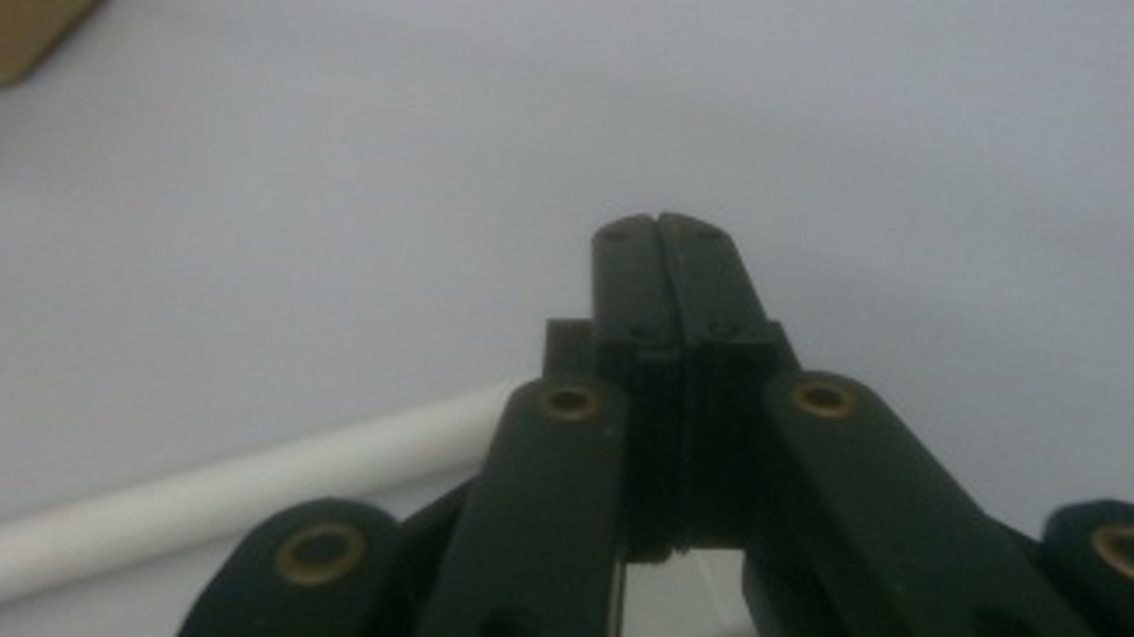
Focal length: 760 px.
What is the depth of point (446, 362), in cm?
16.0
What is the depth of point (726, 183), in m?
0.18
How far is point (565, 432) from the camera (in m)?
0.07
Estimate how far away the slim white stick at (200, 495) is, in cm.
13.0
